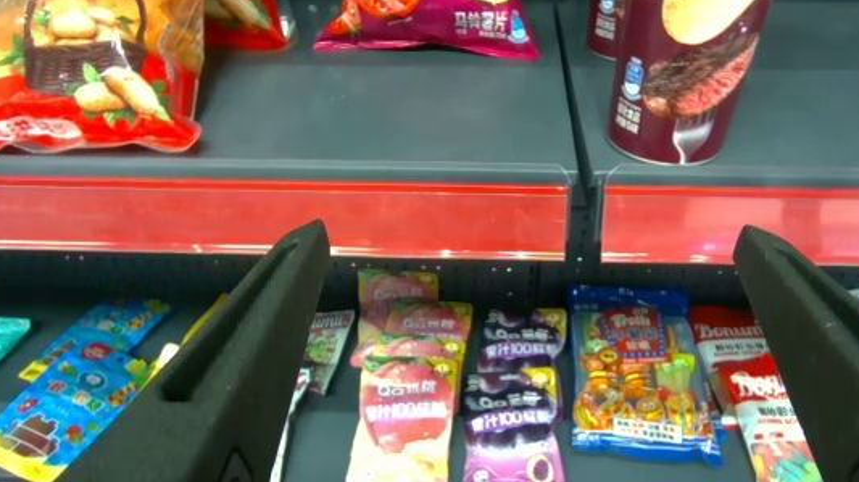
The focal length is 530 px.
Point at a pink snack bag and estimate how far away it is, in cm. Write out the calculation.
Pixel: (411, 5)
Endpoints: (342, 5), (524, 13)
Apparent span = sqrt((524 - 342)^2 + (13 - 5)^2) = 182 px
True span ≈ 13.0 cm
Depth = focal length * true span / apparent span = 530 * 13.0 / 182 = 37.9 cm
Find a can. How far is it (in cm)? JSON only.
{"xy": [698, 5], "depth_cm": 23.2}
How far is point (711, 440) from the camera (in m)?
0.575
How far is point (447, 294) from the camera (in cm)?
72.0
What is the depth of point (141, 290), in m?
0.792
